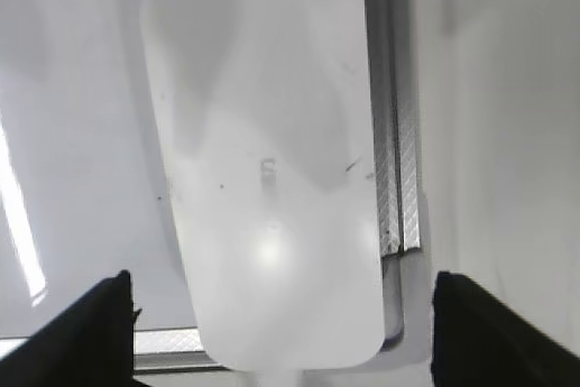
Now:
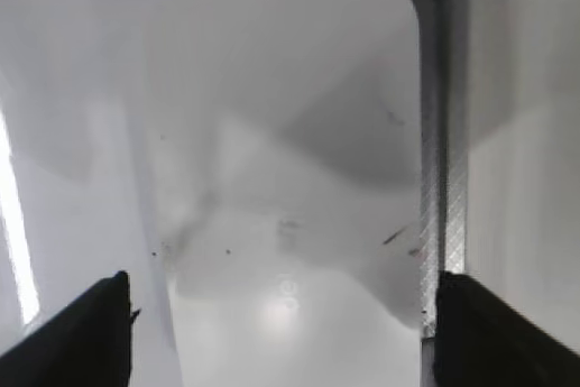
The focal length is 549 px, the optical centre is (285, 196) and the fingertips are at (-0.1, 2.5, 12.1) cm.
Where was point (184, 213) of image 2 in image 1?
[183, 162]
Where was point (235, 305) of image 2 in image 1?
[232, 237]
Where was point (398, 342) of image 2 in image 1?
[363, 258]
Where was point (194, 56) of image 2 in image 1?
[183, 26]
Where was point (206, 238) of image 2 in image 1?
[204, 181]
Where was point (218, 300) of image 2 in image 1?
[217, 233]
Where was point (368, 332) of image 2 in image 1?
[339, 249]
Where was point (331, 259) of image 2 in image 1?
[305, 190]
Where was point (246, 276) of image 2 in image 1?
[238, 211]
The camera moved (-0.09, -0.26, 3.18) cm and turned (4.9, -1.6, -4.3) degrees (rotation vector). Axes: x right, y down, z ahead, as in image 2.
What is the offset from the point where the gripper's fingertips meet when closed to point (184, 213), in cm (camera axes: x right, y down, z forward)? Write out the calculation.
In image 1: (183, 162)
Lens distortion: small
Corrected for the turn = (183, 162) rotated by (-4.9, 1.6, 4.3) degrees = (200, 202)
Disparity in x = 200 - 184 = 16 px
Pixels from centre = 200 - 285 = -85 px
Depth = (focal length * move right - pixels from centre * move ahead) / disparity = (549 * (-0.09) - (-85) * 3.18) / 16 = (-49.41 - (-270.3)) / 16 = 220.89 / 16 = 13.8 cm
Right of the camera = (x - centre x) * depth / focal length = (184 - 285) * 13.8 / 549 = -2.5 cm
Down from the camera = (y - centre y) * depth / focal length = (213 - 196) * 13.8 / 549 = 0.4 cm
From the fingertips = (right, down, depth) - fingertips = (-2.5, 0.4, 13.8) - (-0.1, 2.5, 12.1) = (-2.4, -2.1, 1.7) cm
Would the fingertips close on that exact spot? no
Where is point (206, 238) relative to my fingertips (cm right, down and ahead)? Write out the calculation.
In image 1: (204, 181)
Lens distortion: small
Corrected for the turn = (204, 181) rotated by (-4.9, 1.6, 4.3) degrees = (219, 222)
Disparity in y = 222 - 238 = -16 px
Pixels from centre = 222 - 196 = 26 px
Depth = (focal length * move down - pixels from centre * move ahead) / disparity = (549 * (-0.26) - 26 * 3.18) / (-16) = (-142.74 - 82.68) / (-16) = -225.42 / (-16) = 14.1 cm
Right of the camera = (x - centre x) * depth / focal length = (206 - 285) * 14.1 / 549 = -2.0 cm
Down from the camera = (y - centre y) * depth / focal length = (238 - 196) * 14.1 / 549 = 1.1 cm
From the fingertips = (right, down, depth) - fingertips = (-2.0, 1.1, 14.1) - (-0.1, 2.5, 12.1) = (-1.9, -1.4, 2.0) cm
Would the fingertips close on that exact spot? no
